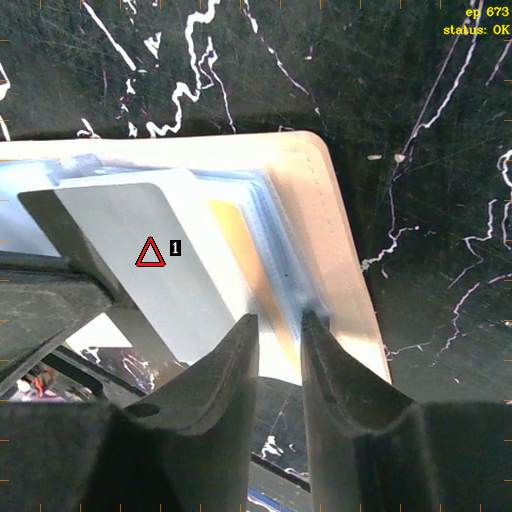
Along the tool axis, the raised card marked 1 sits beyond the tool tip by 1.1 centimeters.
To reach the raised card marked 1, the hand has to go left.
